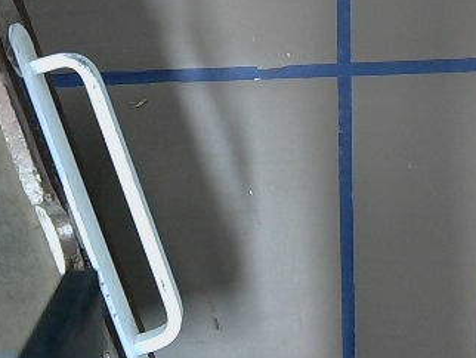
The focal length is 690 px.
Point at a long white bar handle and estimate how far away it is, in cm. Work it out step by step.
Position in the image: (138, 345)
Edge pixels: (54, 55), (158, 349)
Span in the image = √((158 - 54)² + (349 - 55)²) = 312 px
Actual span ≈ 16.9 cm
Depth = focal length · actual span / span in the image = 690 · 16.9 / 312 = 37.4 cm
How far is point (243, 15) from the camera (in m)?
0.50
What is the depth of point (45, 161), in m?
0.36
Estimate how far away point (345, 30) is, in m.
0.50
